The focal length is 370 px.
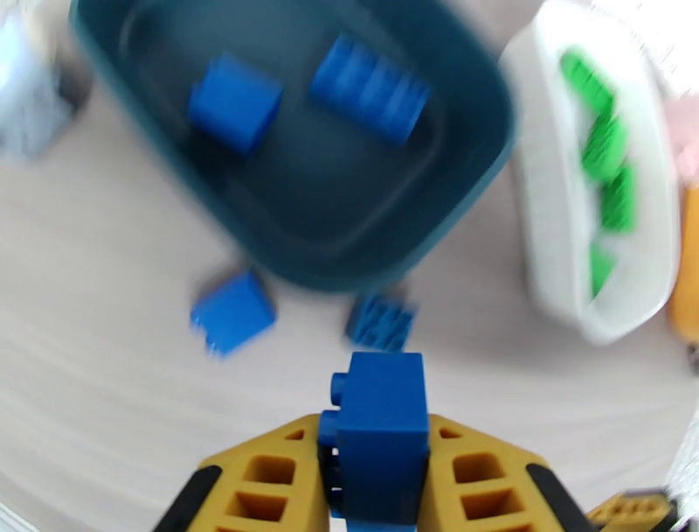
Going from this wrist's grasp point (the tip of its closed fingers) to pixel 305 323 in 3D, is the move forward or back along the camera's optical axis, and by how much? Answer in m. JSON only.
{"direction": "forward", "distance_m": 0.119}

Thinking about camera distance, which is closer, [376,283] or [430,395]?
[376,283]

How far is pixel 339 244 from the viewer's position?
212 mm

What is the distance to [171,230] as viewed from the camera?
18.5 centimetres

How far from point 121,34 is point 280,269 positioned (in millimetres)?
189

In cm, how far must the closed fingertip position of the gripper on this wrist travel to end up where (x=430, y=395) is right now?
15.9

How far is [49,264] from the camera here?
159 mm

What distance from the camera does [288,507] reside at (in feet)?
0.163

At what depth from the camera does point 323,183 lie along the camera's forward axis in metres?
0.207

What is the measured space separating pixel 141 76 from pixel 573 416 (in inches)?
17.64

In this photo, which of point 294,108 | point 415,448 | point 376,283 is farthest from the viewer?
point 294,108

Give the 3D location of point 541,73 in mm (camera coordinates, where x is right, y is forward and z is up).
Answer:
(112, 183, 115)

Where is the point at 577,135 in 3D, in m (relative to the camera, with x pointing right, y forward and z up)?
(0.193, 0.268, 0.110)

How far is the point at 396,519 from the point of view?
2.95 inches

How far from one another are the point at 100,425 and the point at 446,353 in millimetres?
241

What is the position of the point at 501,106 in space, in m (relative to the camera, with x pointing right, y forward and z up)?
(0.077, 0.176, 0.083)

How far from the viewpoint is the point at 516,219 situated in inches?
9.92

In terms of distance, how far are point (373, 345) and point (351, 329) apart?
0.015 metres

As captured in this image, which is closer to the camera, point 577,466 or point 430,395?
point 430,395

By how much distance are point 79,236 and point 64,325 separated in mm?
56

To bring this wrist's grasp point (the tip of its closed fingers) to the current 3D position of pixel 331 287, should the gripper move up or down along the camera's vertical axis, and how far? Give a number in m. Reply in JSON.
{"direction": "up", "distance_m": 0.037}

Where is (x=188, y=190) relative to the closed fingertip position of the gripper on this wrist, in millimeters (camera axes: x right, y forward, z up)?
(-68, 38, 75)

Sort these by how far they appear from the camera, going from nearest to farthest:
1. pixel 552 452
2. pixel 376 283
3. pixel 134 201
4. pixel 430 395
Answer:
pixel 376 283 < pixel 134 201 < pixel 430 395 < pixel 552 452

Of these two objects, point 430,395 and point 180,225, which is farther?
point 430,395

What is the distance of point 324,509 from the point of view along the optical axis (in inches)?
2.37

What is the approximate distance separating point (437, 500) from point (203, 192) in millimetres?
130

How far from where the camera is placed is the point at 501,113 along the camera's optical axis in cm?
17.9
